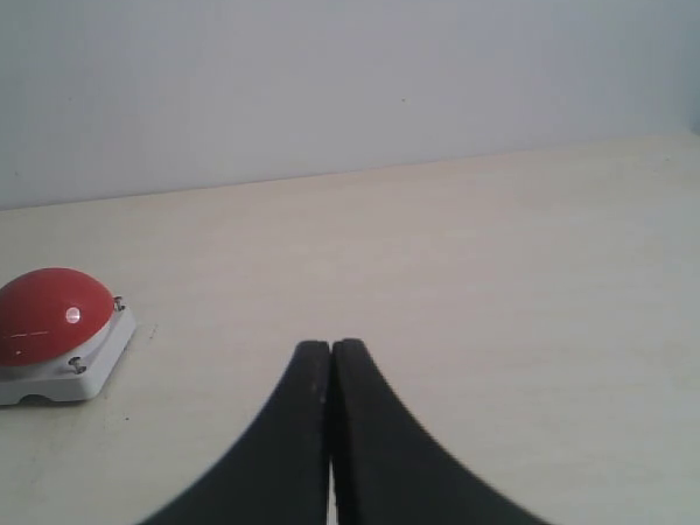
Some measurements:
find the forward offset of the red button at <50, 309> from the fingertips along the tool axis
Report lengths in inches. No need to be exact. 10 inches
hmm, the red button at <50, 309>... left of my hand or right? left
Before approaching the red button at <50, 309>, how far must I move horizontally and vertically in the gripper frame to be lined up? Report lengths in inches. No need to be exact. left by 7 inches, down by 5 inches
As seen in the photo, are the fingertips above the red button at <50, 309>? no
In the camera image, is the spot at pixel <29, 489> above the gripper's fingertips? no
